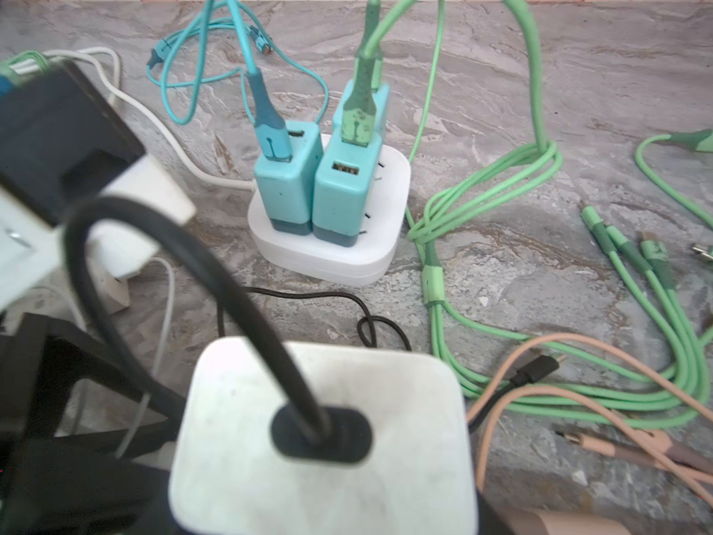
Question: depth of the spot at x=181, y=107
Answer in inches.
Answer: 11.0 in or so.

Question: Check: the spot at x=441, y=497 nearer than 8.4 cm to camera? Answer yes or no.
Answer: Yes.

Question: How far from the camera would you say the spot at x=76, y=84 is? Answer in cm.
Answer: Estimated at 5.9 cm.

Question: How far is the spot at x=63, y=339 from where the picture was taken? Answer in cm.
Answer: It's about 10.1 cm away.

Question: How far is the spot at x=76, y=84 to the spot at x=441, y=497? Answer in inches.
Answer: Somewhere around 4.4 in.

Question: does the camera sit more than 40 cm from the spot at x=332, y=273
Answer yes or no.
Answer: No.

